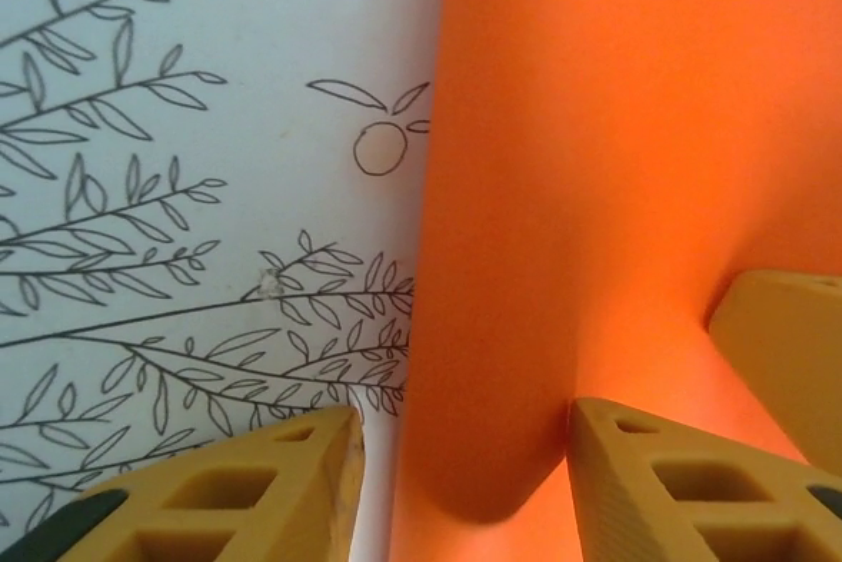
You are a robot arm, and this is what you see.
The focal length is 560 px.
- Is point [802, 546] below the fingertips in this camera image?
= yes
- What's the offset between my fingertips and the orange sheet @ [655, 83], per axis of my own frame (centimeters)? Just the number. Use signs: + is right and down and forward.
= [2.9, -5.3, 1.8]
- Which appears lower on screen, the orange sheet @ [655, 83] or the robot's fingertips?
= the robot's fingertips
